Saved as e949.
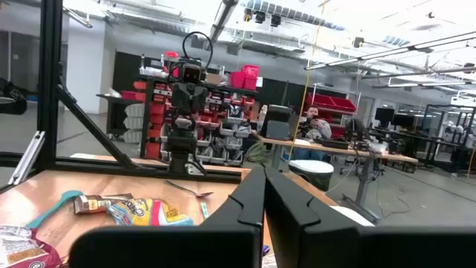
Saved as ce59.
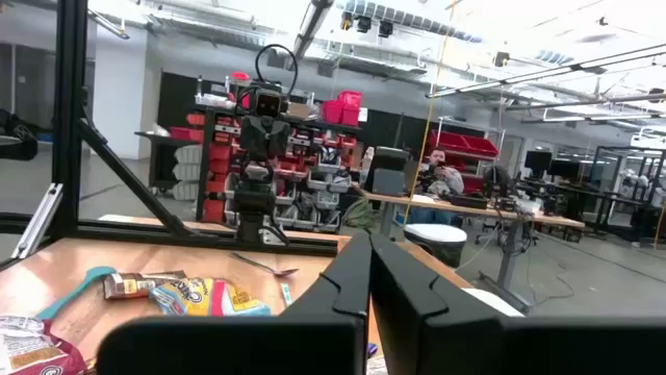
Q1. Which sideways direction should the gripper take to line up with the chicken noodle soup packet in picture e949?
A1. Left.

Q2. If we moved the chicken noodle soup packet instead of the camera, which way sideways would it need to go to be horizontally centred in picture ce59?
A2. Right.

